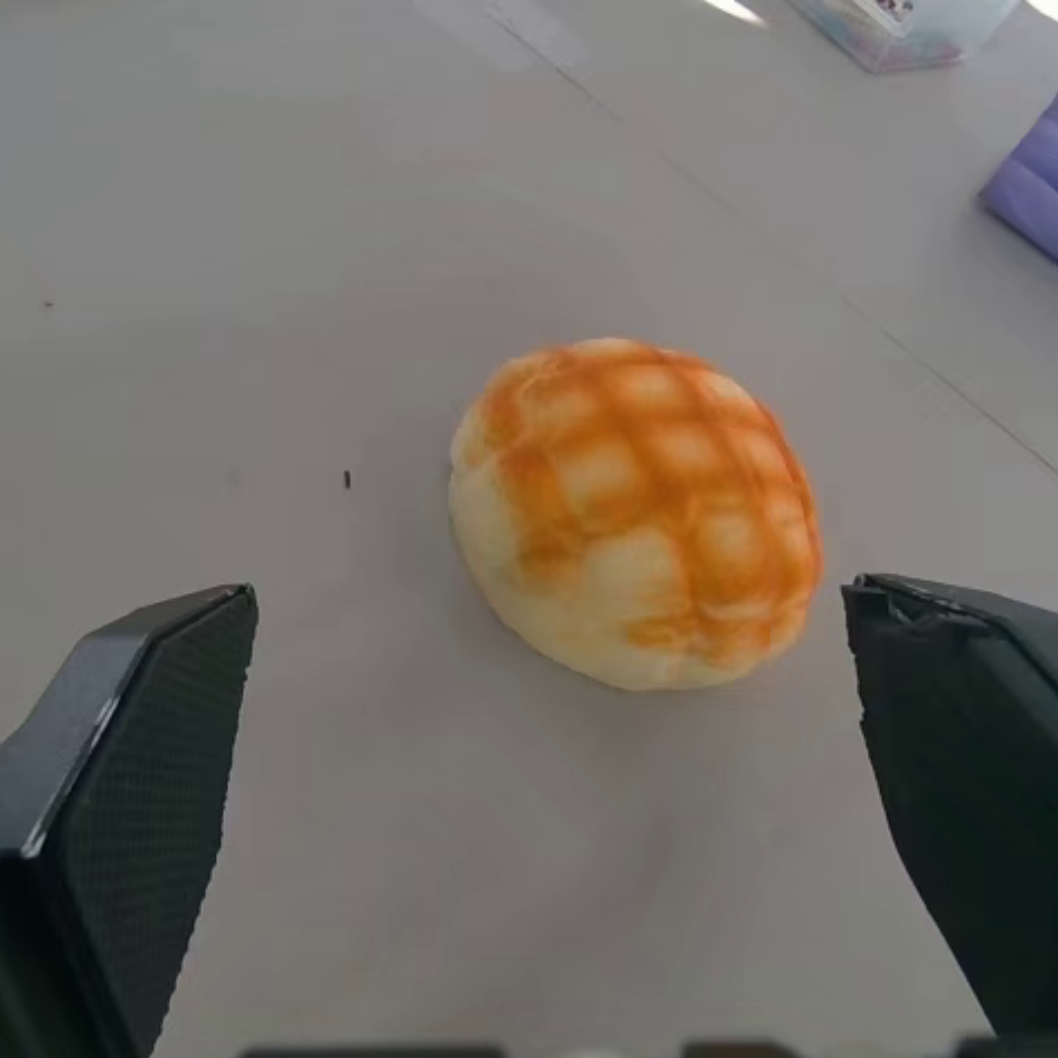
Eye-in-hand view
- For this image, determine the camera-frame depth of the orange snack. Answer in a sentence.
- I'd say 18.5 centimetres.
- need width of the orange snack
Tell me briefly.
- Roughly 8.5 centimetres.
